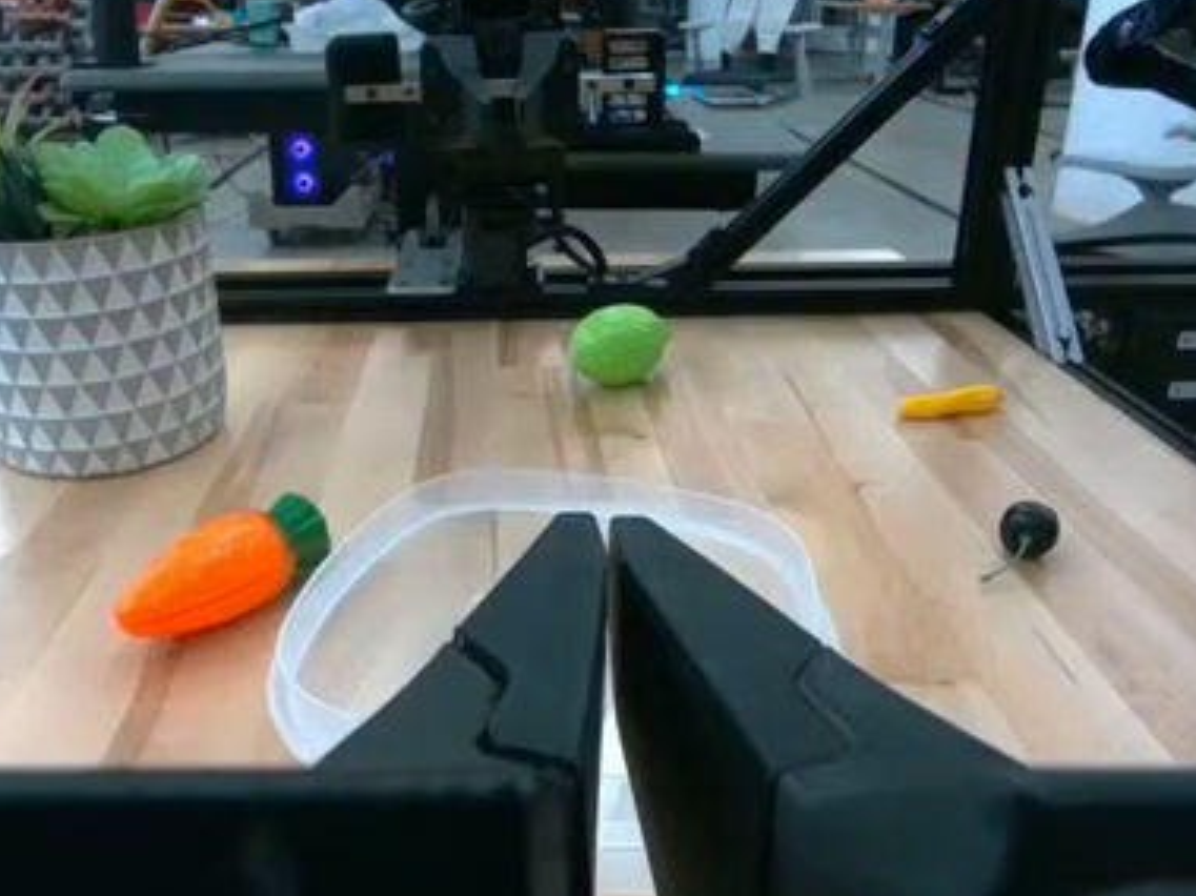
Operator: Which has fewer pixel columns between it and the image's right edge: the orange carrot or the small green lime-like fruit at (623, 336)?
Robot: The small green lime-like fruit.
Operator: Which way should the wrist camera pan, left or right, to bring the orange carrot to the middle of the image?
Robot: Left.
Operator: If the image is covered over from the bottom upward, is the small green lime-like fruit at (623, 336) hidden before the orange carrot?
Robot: No.
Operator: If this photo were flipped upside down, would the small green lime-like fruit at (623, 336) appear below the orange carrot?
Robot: Yes.
